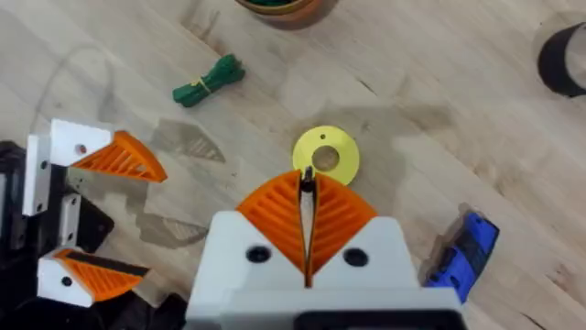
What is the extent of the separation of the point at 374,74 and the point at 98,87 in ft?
1.25

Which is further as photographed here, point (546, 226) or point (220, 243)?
point (546, 226)

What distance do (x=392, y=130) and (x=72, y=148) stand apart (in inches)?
14.27

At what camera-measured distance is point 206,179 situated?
0.48m

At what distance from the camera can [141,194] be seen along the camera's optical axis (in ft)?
1.59

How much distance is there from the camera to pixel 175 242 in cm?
49.2

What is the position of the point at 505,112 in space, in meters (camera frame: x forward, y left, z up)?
(0.439, -0.275, 0.063)

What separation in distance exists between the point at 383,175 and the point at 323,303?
0.37 metres

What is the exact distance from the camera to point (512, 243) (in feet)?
1.52

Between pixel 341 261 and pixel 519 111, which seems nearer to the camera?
pixel 341 261

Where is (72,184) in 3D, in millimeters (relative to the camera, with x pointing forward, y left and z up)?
(489, 328, -36)

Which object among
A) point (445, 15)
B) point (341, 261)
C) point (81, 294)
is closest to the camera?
point (341, 261)

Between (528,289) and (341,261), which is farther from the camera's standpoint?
(528,289)

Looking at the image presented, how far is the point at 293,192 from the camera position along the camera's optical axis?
0.568 ft

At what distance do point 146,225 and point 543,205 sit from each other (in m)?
0.56

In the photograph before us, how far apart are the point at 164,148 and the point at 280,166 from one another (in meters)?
0.17

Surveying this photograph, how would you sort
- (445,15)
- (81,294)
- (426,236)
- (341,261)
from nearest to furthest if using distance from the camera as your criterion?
(341,261)
(81,294)
(445,15)
(426,236)

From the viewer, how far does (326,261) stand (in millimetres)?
140

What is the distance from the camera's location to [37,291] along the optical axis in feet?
1.04

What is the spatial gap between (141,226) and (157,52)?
0.25 m

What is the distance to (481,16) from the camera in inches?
16.75

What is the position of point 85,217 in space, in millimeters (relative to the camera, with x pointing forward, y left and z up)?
(474, 300, -82)

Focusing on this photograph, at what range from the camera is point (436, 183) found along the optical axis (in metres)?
0.46
